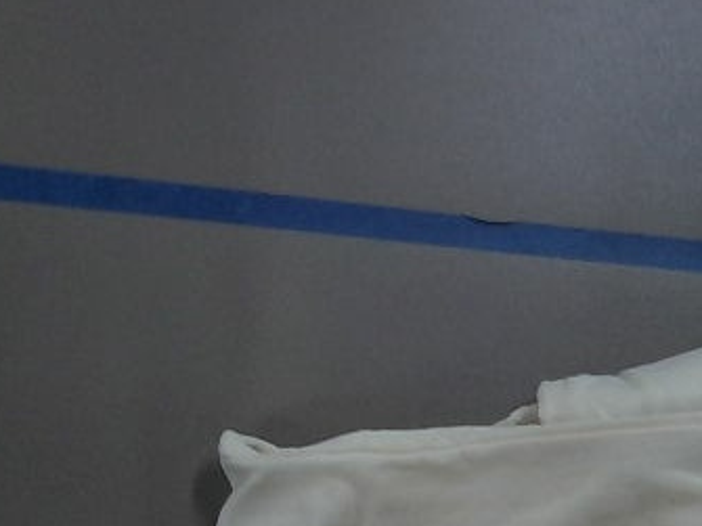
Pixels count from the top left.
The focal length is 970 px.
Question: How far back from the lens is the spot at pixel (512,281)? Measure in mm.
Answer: Approx. 281 millimetres.

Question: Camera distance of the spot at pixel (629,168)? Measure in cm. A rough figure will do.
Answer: Approx. 30 centimetres.

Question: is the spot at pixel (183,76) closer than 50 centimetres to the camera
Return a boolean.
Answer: True

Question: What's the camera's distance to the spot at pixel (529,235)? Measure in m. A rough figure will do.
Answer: Approx. 0.29 metres.

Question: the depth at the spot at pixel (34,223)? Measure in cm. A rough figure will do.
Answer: Approx. 27 centimetres.

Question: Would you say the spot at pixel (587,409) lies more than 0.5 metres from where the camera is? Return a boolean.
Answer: False

